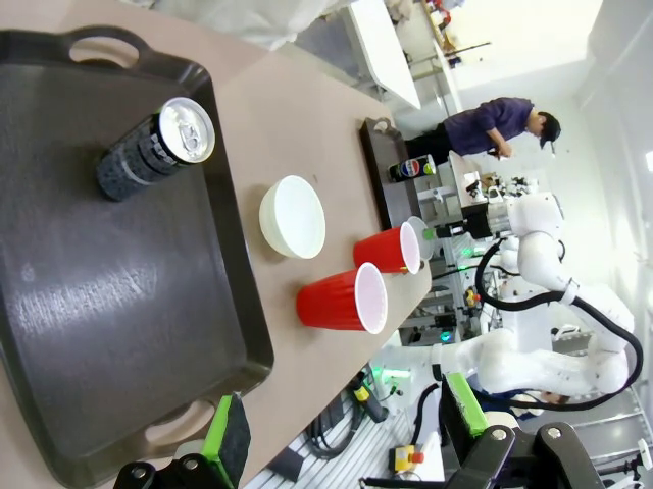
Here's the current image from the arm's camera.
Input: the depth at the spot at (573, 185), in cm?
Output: 339 cm
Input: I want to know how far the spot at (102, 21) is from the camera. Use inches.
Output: 11 in
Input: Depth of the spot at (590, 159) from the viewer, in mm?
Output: 3258 mm
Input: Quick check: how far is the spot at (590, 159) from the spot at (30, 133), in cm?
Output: 447 cm
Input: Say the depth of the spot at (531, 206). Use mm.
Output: 755 mm
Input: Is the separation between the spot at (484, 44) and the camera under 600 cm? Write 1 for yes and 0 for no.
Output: 1
